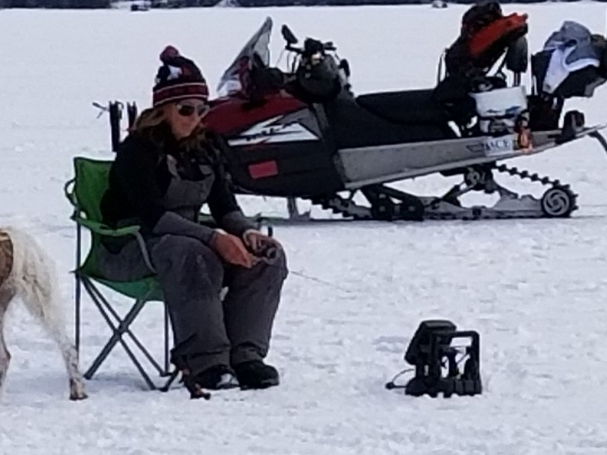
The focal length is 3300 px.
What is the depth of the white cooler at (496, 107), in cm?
1647.6
